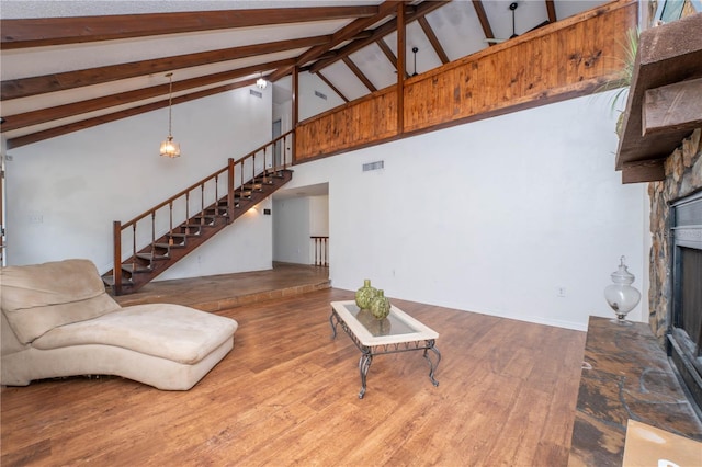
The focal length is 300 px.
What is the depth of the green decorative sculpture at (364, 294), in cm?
275.8
